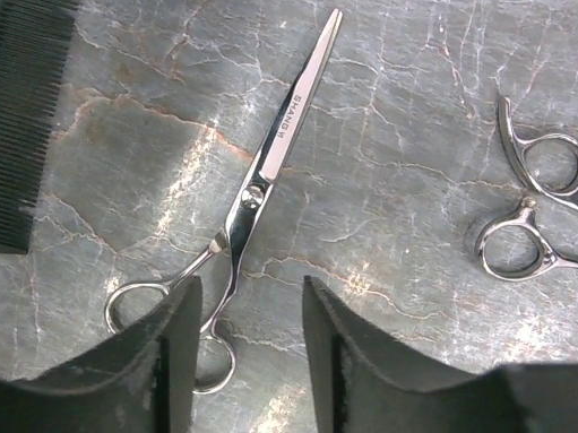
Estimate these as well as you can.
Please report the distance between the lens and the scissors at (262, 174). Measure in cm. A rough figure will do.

approx. 17 cm

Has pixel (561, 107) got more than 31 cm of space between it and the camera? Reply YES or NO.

NO

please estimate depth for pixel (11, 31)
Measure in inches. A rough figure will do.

approx. 6 in

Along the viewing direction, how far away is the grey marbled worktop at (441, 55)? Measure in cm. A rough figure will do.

approx. 16 cm

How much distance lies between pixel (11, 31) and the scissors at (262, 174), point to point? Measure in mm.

approx. 107 mm

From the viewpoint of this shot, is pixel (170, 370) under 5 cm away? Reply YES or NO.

NO

